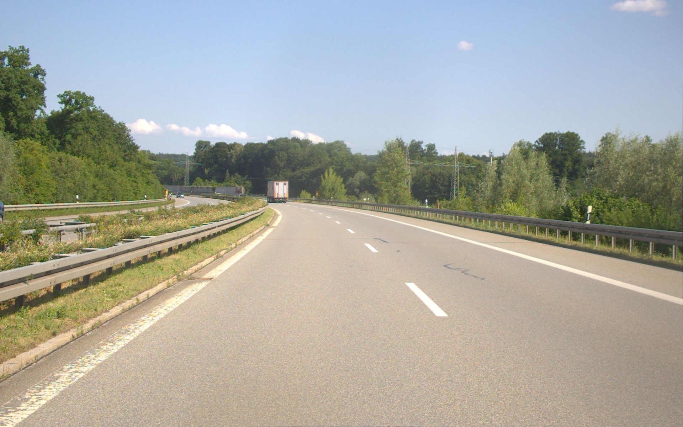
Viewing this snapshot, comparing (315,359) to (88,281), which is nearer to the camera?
(315,359)

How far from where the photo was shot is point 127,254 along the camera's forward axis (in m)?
19.0

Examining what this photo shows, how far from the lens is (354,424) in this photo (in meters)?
8.22

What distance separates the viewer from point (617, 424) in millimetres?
8158

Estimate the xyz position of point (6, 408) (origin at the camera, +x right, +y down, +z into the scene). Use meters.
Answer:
(-2.39, 1.42, 8.77)

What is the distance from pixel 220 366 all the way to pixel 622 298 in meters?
9.24

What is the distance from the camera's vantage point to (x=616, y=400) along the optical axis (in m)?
9.30

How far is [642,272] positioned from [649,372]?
14.4 m

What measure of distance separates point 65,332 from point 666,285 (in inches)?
469

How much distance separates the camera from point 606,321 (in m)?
15.0

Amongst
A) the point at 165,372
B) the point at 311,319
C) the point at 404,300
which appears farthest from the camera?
the point at 404,300

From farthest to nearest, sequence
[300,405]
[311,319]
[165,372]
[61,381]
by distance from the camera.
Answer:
[311,319], [165,372], [61,381], [300,405]

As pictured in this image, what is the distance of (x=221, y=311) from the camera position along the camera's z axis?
52.7 feet

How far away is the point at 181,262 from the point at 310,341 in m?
12.0

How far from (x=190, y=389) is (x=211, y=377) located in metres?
0.56

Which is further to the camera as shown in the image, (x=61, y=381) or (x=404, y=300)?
(x=404, y=300)

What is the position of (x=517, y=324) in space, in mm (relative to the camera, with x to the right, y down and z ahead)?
(2127, 1371, 14576)

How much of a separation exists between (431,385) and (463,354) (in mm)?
1941

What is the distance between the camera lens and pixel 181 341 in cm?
1281

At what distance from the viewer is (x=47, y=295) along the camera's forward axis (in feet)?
51.0

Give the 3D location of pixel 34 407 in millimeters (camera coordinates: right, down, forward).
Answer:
(-2180, 1408, 8723)

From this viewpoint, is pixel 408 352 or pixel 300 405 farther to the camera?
pixel 408 352

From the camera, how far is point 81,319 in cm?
1369
